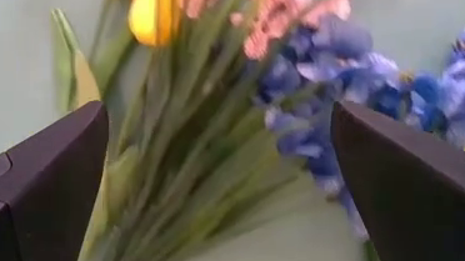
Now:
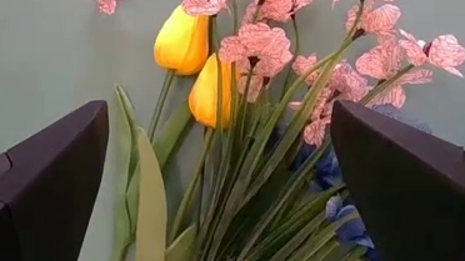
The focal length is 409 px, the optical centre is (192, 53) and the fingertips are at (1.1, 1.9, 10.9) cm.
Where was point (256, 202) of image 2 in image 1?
[197, 118]
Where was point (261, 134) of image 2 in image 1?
[201, 49]
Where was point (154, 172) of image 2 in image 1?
[93, 95]
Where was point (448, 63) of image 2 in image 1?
out of view
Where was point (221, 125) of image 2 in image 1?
[162, 43]
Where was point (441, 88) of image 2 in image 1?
out of view
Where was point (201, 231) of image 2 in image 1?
[142, 148]
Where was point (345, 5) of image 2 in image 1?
out of view
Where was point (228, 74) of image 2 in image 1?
out of view
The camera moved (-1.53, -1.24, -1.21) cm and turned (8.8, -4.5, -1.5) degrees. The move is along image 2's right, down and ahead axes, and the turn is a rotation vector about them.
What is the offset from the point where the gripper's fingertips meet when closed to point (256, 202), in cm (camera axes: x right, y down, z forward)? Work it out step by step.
In image 1: (197, 118)
Lens distortion: small
Corrected for the turn = (197, 118) rotated by (-8.8, 4.5, 1.5) degrees = (227, 186)
Parallax in x = 227 - 256 = -29 px
Pixels from centre = 227 - 192 = 35 px
Depth = (focal length · move right - pixels from centre · move ahead) / parallax = (409 · (-1.53) - 35 · (-1.21)) / (-29) = (-625.77 - (-42.35)) / (-29) = -583.42 / (-29) = 20.1 cm
Right of the camera = (x - centre x) · depth / focal length = (256 - 192) · 20.1 / 409 = 3.1 cm
Down from the camera = (y - centre y) · depth / focal length = (202 - 53) · 20.1 / 409 = 7.3 cm
From the fingertips = (right, down, depth) - fingertips = (3.1, 7.3, 20.1) - (1.1, 1.9, 10.9) = (2.0, 5.4, 9.2) cm
Between the fingers? no
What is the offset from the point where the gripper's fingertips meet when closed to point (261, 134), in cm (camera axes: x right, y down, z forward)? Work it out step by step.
In image 1: (201, 49)
Lens distortion: small
Corrected for the turn = (201, 49) rotated by (-8.8, 4.5, 1.5) degrees = (233, 113)
Parallax in x = 233 - 261 = -28 px
Pixels from centre = 233 - 192 = 41 px
Depth = (focal length · move right - pixels from centre · move ahead) / parallax = (409 · (-1.53) - 41 · (-1.21)) / (-28) = (-625.77 - (-49.61)) / (-28) = -576.16 / (-28) = 20.6 cm
Right of the camera = (x - centre x) · depth / focal length = (261 - 192) · 20.6 / 409 = 3.5 cm
Down from the camera = (y - centre y) · depth / focal length = (134 - 53) · 20.6 / 409 = 4.1 cm
From the fingertips = (right, down, depth) - fingertips = (3.5, 4.1, 20.6) - (1.1, 1.9, 10.9) = (2.4, 2.2, 9.7) cm
Between the fingers? no
